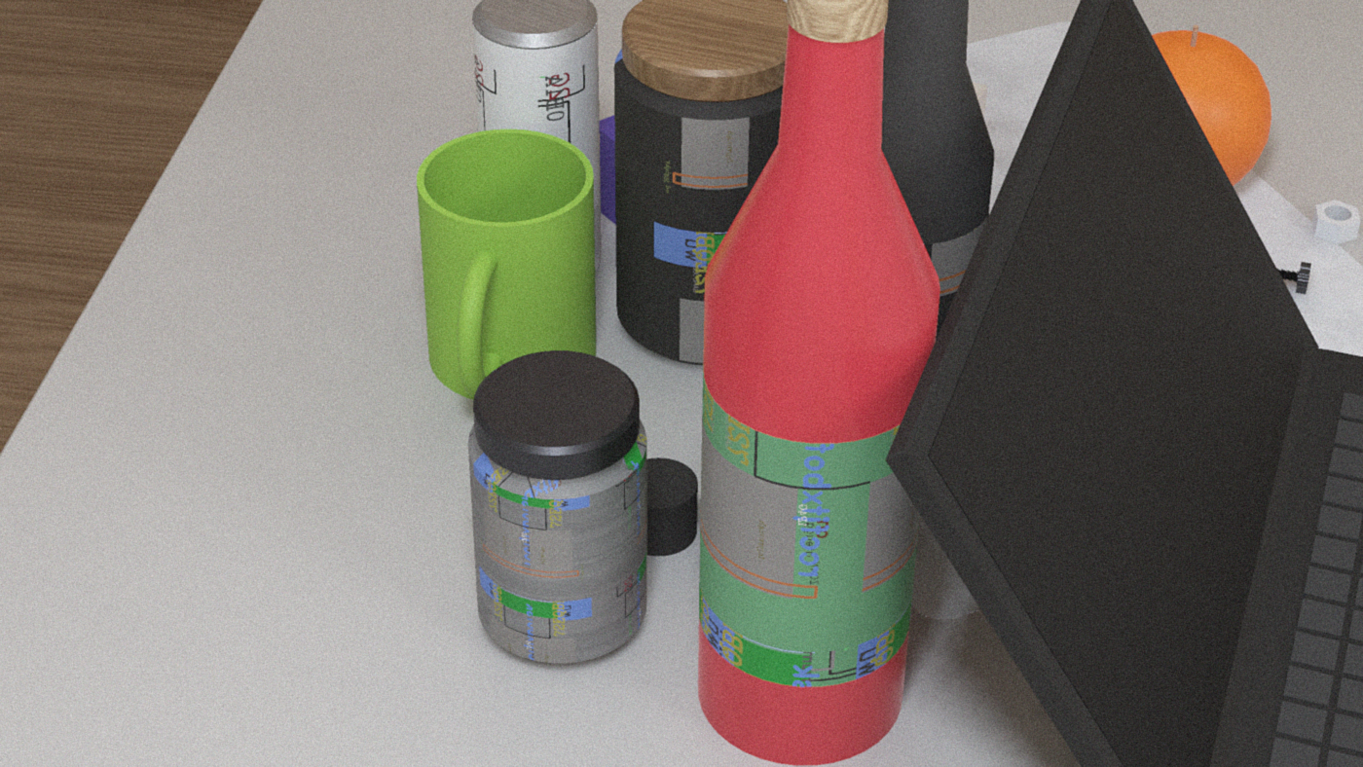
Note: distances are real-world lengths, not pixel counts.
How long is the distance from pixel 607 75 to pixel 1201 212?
1.221ft

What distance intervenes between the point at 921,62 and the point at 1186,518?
0.19 m

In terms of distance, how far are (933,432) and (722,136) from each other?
26.1cm

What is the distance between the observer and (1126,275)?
2.967 feet

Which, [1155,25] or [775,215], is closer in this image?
[775,215]

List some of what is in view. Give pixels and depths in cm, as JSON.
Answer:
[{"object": "mug", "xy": [505, 264], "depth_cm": 99.0}, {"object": "bottle", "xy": [812, 417], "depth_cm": 77.6}]

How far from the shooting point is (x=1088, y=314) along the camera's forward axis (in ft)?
2.85

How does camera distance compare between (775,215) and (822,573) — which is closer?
(775,215)

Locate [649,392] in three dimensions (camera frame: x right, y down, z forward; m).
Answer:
(-0.014, 0.004, 1.043)

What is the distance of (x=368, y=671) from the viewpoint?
35.86 inches

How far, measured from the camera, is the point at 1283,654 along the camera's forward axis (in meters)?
0.91

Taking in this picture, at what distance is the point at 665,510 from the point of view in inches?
37.28

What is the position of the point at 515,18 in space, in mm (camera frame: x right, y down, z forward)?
(-70, -153, 1025)

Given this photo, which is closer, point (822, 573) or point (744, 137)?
point (822, 573)

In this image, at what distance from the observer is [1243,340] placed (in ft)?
3.22

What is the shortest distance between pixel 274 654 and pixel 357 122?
1.224 ft

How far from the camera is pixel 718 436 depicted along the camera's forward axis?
80.5cm

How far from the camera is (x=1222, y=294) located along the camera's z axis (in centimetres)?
97.7
